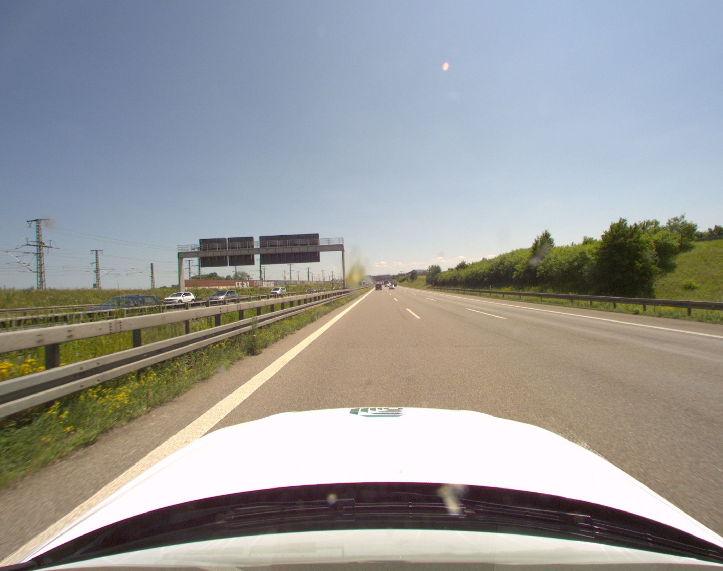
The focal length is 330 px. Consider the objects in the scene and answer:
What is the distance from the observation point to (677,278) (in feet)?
94.7

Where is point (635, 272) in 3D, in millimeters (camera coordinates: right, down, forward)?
(25713, -1201, 29974)

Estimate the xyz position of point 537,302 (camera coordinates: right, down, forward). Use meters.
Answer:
(13.74, 1.29, 25.18)

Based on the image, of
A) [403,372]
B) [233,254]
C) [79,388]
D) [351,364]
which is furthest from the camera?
[233,254]

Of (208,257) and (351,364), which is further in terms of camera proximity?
(208,257)

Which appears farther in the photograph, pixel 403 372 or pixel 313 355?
pixel 313 355

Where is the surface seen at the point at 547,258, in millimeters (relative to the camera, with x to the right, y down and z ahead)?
(23893, -3403, 41287)

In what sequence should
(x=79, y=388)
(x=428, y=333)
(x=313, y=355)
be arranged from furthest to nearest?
(x=428, y=333) > (x=313, y=355) > (x=79, y=388)

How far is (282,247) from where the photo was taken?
49.5m

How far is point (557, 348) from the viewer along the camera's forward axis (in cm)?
766

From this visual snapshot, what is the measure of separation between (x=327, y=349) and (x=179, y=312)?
3337 mm

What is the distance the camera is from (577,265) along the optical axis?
34267 mm

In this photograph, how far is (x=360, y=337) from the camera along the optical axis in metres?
9.73

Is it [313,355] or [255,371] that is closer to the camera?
[255,371]

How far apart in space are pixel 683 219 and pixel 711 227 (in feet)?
117

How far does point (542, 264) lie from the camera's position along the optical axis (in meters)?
41.5

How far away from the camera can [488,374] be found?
5520 millimetres

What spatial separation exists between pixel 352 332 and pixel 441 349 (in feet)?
12.3

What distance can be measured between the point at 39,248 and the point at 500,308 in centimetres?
6112

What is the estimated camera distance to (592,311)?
17.5 m

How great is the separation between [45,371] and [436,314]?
591 inches

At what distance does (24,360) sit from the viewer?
403cm

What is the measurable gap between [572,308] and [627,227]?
16437 mm
